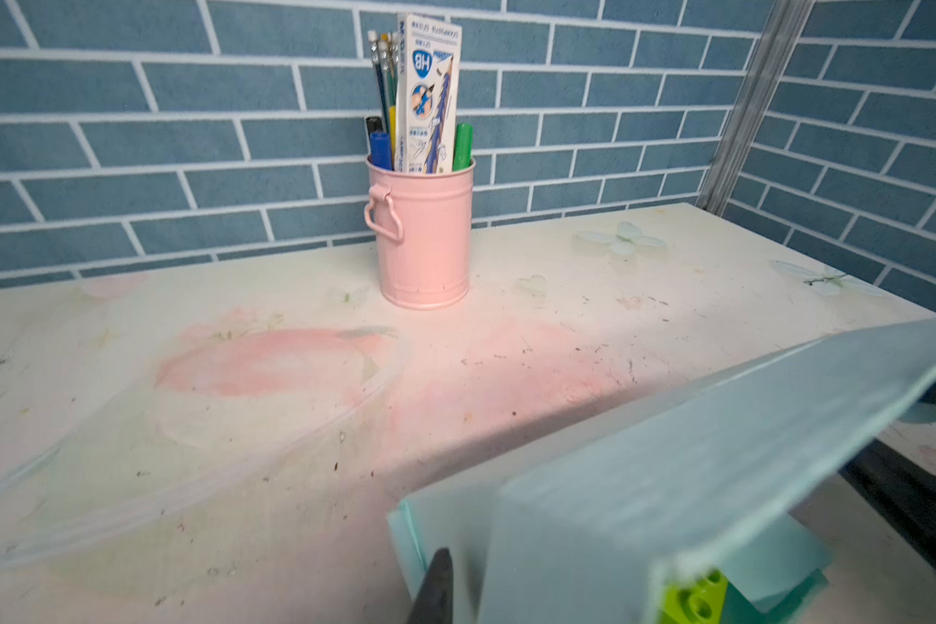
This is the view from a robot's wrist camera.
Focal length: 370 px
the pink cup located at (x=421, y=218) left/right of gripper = left
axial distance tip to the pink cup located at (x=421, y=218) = 27cm
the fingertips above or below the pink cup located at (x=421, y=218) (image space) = below
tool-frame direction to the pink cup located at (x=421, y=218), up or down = up
